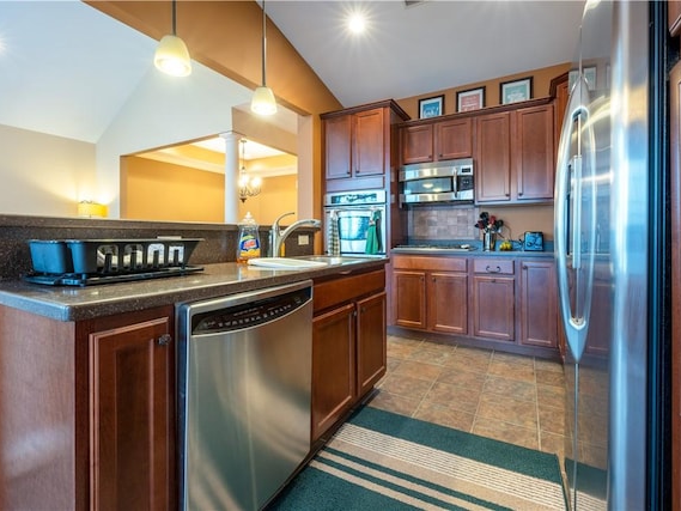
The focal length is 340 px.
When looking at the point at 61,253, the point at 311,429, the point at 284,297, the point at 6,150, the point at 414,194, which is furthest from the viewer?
the point at 6,150

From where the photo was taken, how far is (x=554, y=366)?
272cm

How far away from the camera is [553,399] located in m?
2.17

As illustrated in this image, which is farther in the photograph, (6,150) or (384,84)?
(6,150)

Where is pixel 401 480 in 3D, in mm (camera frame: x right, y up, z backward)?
(262, -966, -1456)

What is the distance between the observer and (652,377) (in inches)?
23.5

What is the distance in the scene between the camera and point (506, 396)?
2.22 m

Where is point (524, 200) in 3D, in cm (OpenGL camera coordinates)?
(175, 52, -320)

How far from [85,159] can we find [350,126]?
521 centimetres

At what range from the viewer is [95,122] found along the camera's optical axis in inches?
230

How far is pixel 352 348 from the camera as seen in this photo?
1.81 m

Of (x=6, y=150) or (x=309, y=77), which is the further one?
(x=6, y=150)

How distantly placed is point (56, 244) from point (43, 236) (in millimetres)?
238

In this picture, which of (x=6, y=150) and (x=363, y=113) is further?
(x=6, y=150)

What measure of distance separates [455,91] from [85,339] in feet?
13.4

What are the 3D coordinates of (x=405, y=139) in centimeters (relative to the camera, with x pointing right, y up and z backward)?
(72, 129, -376)

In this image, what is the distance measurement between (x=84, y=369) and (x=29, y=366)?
244 millimetres

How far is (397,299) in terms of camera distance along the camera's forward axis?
11.5ft

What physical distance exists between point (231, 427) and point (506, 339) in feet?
8.91

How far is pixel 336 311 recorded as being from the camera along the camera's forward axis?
1650mm

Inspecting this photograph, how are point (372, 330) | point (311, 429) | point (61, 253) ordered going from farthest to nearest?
point (372, 330), point (311, 429), point (61, 253)

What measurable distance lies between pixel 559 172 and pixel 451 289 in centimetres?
229

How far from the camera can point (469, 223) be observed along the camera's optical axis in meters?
3.74
